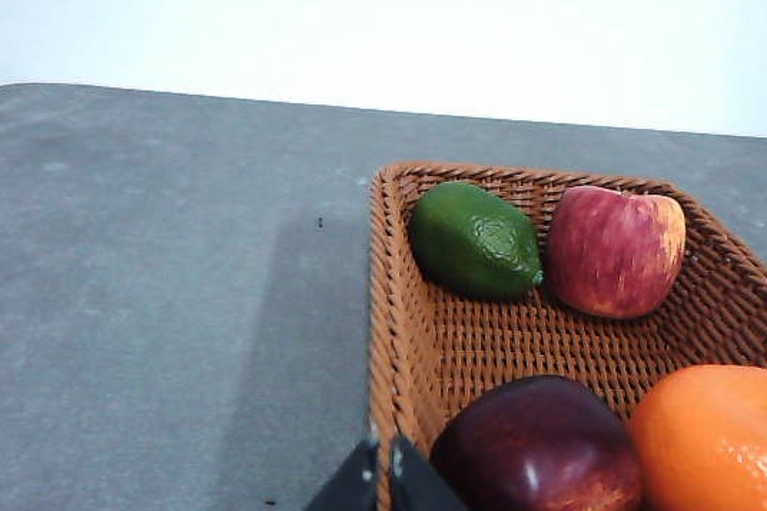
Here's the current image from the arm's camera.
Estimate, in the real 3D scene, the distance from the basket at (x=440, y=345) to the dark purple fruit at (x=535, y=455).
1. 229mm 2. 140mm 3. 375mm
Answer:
2. 140mm
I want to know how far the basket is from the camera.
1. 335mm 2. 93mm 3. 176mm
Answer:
1. 335mm
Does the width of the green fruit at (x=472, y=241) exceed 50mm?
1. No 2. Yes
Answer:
2. Yes
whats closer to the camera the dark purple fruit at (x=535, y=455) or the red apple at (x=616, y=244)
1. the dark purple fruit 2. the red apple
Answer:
1. the dark purple fruit
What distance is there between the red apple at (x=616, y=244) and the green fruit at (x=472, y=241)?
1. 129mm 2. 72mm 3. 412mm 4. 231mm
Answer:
2. 72mm
